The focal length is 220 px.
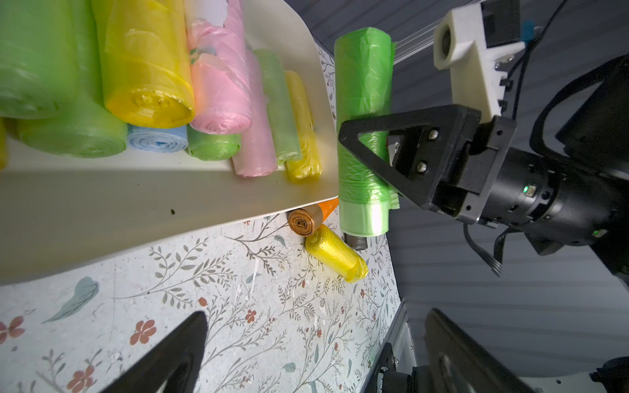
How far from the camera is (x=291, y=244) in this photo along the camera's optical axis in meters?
0.33

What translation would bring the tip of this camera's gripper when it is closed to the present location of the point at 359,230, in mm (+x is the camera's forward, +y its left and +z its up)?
(82, -36, 25)

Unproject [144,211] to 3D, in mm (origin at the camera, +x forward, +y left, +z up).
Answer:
(184, 141, -11)

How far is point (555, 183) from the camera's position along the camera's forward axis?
14.6 cm

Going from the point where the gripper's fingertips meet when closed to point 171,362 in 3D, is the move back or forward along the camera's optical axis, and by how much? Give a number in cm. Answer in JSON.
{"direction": "back", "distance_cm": 2.3}

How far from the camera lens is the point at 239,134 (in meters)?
0.23

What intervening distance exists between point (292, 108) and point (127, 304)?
26.1 centimetres

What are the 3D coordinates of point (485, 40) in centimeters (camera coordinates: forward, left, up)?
(14.8, -11.5, 9.8)

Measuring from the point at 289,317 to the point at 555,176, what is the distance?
0.981ft

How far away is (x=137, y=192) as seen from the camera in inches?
7.17

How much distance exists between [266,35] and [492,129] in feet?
1.09

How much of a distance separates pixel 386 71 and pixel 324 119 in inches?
7.87

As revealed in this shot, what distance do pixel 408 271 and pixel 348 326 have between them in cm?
38.4

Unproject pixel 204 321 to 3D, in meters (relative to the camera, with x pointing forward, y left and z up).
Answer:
(0.095, 0.047, -0.050)

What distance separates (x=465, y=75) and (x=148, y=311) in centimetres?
29.8

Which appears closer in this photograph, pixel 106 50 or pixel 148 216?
pixel 106 50

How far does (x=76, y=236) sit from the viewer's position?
0.15 meters

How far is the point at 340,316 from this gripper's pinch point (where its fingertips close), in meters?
0.35

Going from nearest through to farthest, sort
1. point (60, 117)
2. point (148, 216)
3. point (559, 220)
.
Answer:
point (60, 117)
point (559, 220)
point (148, 216)

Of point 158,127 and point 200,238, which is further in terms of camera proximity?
point 200,238

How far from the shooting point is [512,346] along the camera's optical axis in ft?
1.93

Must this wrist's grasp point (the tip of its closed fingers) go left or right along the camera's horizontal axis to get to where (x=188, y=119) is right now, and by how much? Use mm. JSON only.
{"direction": "left", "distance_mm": 92}

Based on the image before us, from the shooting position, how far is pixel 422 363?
71.0 cm

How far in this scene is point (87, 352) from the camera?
5.72 inches

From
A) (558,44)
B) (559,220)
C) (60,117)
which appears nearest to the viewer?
(60,117)

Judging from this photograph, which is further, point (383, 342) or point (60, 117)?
point (383, 342)

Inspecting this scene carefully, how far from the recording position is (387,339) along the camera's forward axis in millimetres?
554
